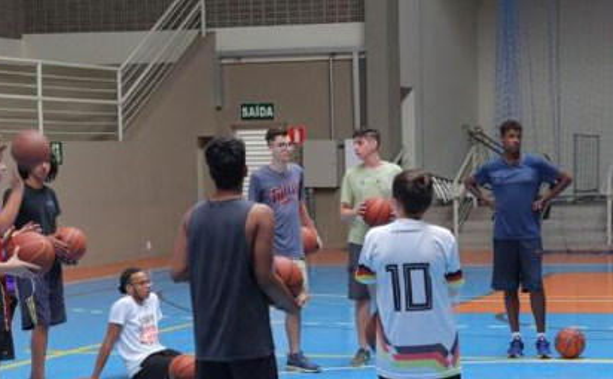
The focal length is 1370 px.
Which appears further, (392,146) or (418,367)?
(392,146)

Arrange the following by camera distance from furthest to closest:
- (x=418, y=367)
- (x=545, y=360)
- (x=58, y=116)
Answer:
(x=58, y=116) > (x=545, y=360) > (x=418, y=367)

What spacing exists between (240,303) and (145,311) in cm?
435

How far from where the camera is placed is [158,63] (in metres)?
25.4

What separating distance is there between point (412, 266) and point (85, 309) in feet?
34.7

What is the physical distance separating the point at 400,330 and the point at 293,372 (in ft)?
16.3

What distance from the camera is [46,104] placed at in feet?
77.3

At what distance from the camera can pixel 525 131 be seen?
2766cm

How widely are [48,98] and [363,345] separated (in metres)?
10.3

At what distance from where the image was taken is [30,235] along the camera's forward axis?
28.2 ft

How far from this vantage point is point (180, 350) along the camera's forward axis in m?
12.5

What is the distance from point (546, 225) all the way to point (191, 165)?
657 cm

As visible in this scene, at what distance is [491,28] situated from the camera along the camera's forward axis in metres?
27.9

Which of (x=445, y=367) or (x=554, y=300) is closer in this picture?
(x=445, y=367)

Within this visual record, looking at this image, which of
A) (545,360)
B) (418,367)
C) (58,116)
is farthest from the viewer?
(58,116)

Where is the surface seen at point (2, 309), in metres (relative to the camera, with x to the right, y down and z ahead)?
(-1.62, 0.64, 7.43)

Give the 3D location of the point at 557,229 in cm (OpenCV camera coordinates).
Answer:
(446, 71, 2417)

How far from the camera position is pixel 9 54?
26094mm

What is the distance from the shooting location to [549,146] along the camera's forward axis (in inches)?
1078

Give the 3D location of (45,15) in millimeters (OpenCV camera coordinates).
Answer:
(-4901, -3269, 26463)

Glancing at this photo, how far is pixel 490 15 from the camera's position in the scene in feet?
91.5

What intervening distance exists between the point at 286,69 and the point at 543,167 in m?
13.8

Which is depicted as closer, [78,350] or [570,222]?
[78,350]
